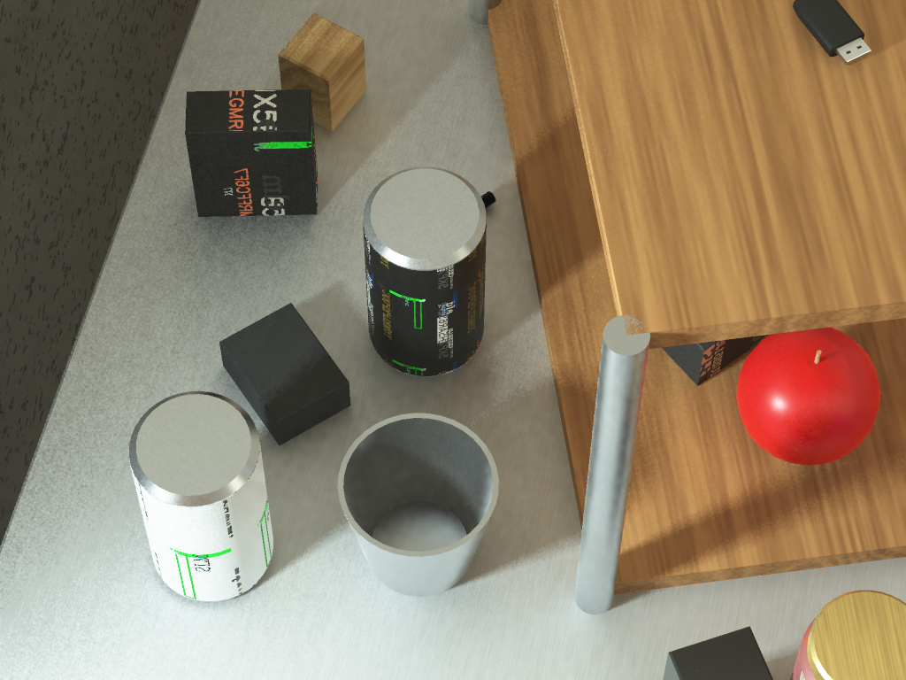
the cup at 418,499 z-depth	4.4 feet.
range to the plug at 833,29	3.8 feet.
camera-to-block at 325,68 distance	4.7 feet.
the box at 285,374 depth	4.5 feet.
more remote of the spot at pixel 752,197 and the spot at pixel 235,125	The spot at pixel 235,125.
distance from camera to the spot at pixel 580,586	4.3 feet.
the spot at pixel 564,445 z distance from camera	4.5 feet.
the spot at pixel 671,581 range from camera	4.3 feet.
